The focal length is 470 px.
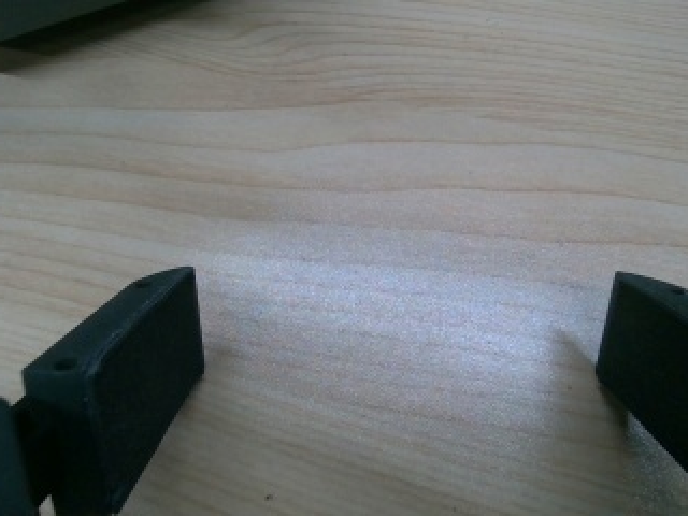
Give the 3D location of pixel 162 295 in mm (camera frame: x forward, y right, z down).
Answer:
(54, -21, 4)

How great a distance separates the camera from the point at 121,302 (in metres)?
0.052

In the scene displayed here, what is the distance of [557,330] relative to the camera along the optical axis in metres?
0.070

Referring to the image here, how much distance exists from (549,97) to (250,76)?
60 millimetres

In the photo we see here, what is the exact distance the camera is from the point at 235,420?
0.064 metres

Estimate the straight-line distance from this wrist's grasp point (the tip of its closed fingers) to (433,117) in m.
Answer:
0.041

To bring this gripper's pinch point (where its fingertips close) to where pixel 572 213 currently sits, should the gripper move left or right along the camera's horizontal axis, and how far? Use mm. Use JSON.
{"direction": "right", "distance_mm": 28}

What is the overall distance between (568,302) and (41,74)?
0.109 m

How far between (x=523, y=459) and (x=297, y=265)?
0.140 ft

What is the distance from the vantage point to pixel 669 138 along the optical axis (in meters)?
0.087

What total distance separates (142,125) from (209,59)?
0.069 feet

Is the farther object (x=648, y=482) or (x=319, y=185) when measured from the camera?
(x=319, y=185)

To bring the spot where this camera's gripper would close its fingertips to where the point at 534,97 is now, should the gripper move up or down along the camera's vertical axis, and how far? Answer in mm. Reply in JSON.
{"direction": "up", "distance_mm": 39}

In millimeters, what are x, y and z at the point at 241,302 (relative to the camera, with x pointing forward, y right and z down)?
(72, -16, 7)

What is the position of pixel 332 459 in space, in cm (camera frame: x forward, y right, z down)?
(6.2, -0.2, 2.7)

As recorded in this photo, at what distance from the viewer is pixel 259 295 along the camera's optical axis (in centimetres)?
7.2

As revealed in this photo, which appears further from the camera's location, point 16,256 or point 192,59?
point 192,59

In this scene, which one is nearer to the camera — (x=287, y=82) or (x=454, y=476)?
(x=454, y=476)

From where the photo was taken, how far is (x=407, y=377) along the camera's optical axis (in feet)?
0.218

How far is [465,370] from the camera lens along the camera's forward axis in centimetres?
6.7

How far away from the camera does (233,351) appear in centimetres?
6.9

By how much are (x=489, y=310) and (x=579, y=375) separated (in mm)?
15

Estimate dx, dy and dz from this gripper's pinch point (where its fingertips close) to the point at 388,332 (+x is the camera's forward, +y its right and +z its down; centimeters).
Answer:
(-4.2, -0.5, 0.5)

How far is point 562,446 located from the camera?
62mm
